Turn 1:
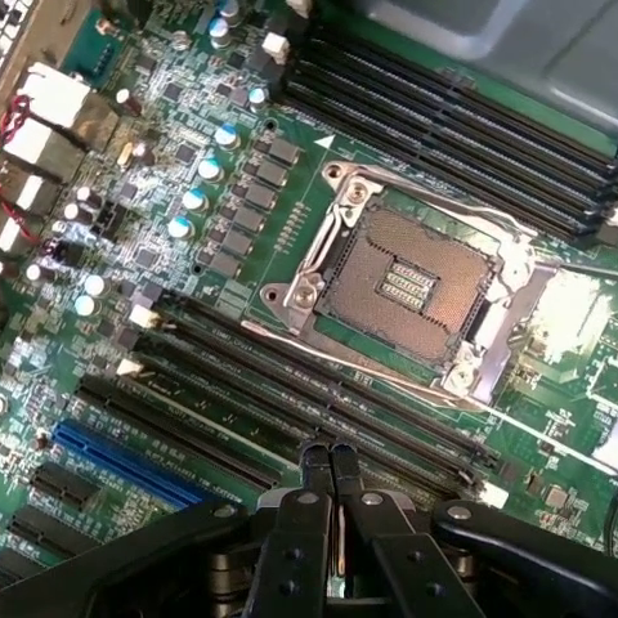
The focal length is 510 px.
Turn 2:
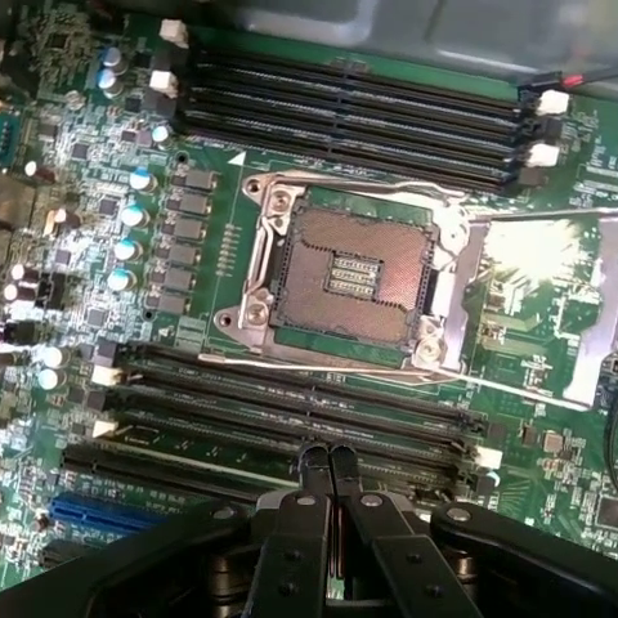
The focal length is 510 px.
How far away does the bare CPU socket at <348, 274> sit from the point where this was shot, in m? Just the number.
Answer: 0.203
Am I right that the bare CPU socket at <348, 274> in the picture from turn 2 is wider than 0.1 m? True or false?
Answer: False.
